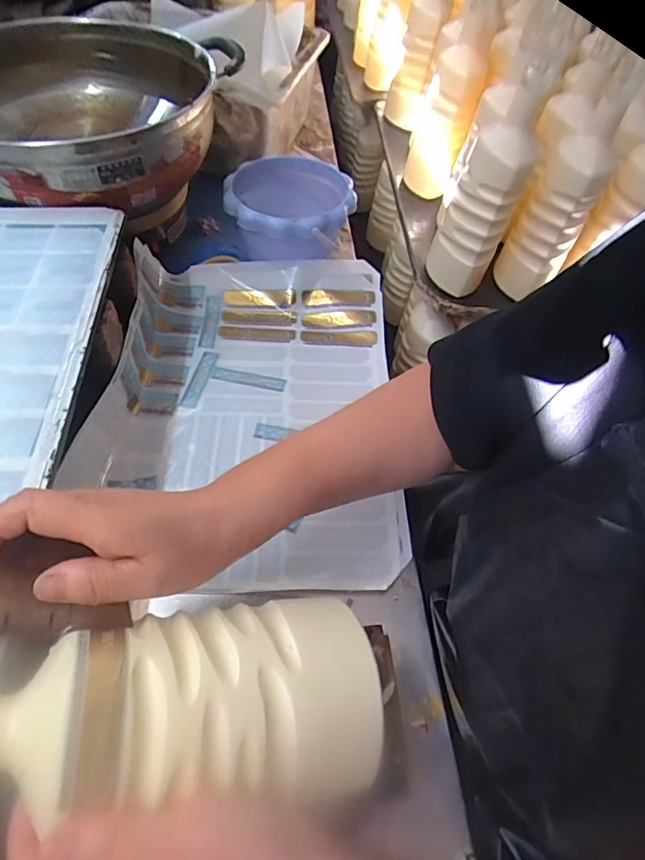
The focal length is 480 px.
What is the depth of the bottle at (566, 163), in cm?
56.7
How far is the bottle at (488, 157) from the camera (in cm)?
55.3
